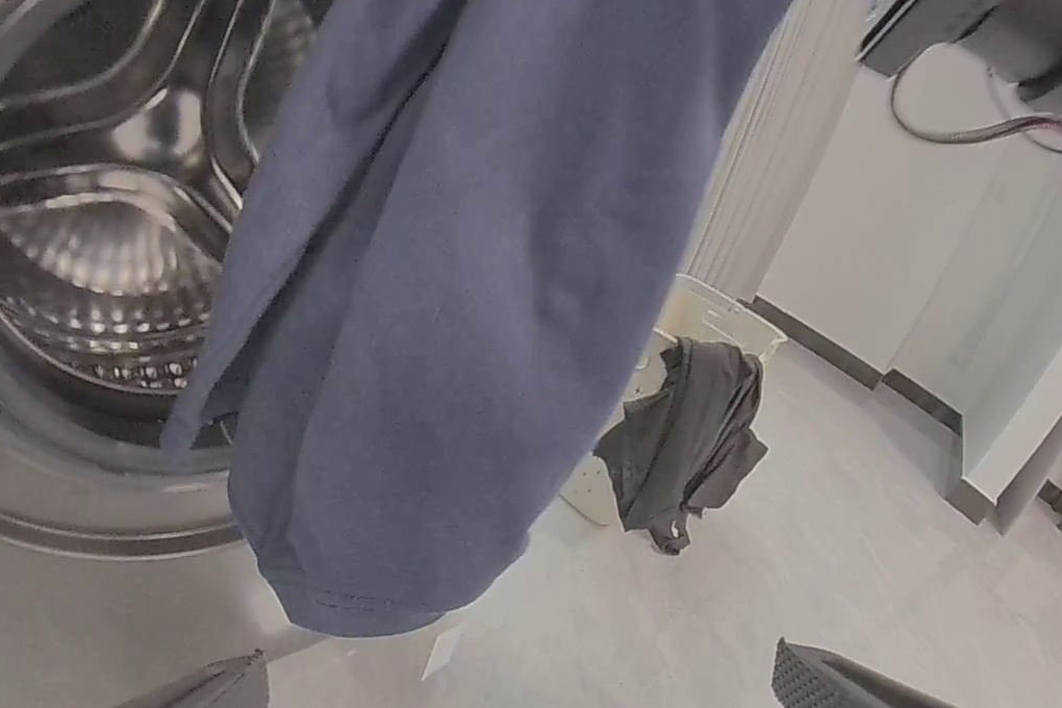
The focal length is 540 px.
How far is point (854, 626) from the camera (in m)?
0.83
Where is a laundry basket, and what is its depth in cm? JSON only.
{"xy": [692, 314], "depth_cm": 103.0}
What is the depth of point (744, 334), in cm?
95.8
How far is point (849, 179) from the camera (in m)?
1.97
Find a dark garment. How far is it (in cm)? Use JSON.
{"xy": [679, 448], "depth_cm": 69.9}
